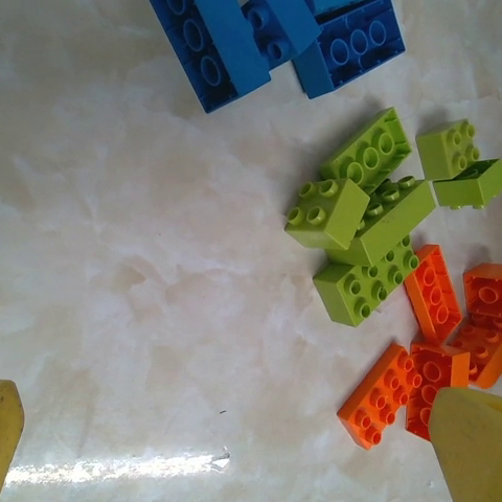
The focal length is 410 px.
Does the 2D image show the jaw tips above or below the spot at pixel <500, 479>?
Above

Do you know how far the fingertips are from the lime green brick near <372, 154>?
196 mm

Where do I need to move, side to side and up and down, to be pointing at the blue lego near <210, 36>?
Left: 7 mm; up: 79 mm

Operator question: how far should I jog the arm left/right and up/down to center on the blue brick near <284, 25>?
Right: 26 mm; up: 84 mm

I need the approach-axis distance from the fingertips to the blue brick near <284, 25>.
138 mm

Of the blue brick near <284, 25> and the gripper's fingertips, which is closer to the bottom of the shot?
The gripper's fingertips

